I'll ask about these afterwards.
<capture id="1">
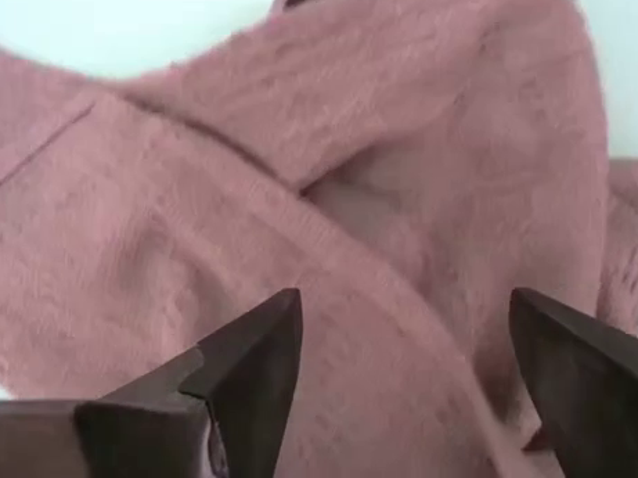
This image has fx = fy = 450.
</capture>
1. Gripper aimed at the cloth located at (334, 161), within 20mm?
no
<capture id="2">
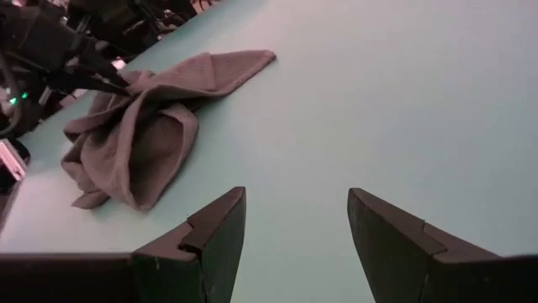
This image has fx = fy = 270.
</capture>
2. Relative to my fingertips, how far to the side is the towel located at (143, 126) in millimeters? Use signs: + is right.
-179
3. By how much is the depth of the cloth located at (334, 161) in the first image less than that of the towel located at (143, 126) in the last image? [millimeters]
209
